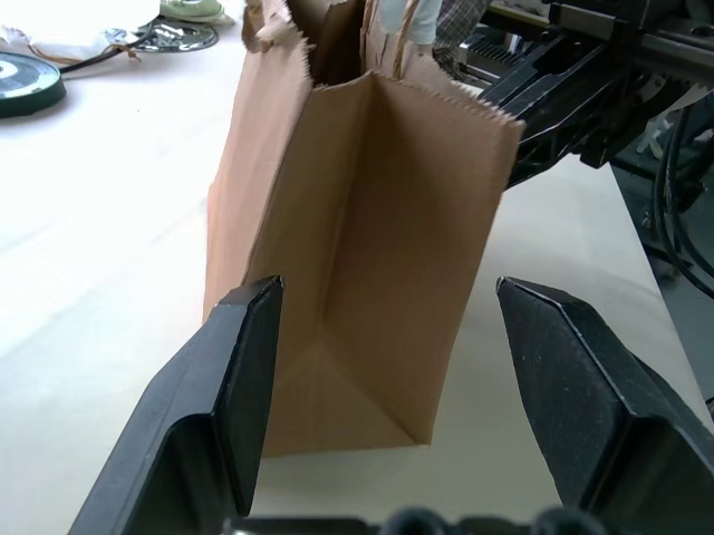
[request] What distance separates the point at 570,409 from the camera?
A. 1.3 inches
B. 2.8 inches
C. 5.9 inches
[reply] B
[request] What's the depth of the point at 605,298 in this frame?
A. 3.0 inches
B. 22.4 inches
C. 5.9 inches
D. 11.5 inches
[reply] D
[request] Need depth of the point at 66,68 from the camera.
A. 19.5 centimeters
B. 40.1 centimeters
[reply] B
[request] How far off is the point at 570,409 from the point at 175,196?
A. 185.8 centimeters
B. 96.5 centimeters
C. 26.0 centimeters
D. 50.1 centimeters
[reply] C
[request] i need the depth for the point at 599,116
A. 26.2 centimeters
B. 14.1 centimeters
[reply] B
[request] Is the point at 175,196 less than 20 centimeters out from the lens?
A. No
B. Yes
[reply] A
